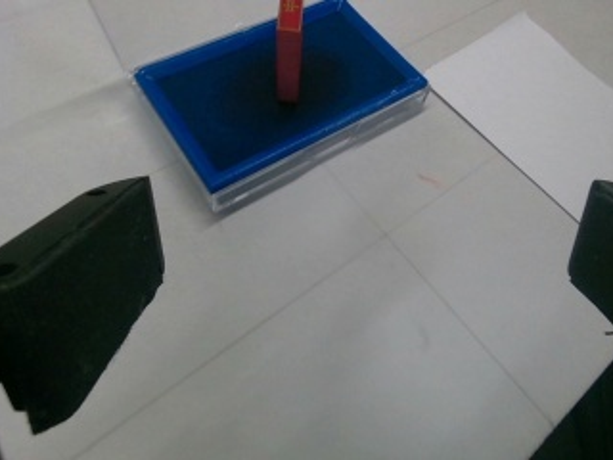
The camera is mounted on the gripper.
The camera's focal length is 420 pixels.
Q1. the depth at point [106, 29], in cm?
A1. It's roughly 24.8 cm from the lens.

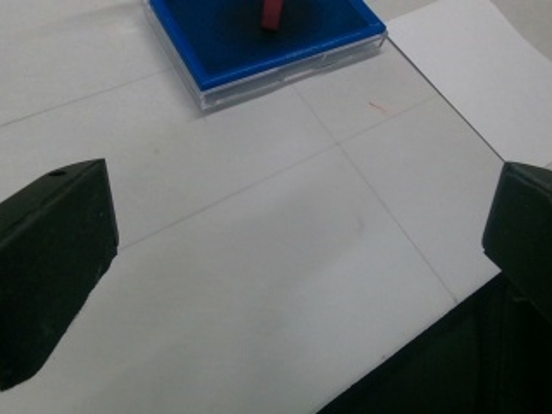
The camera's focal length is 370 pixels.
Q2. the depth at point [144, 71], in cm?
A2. It's roughly 22.1 cm from the lens.

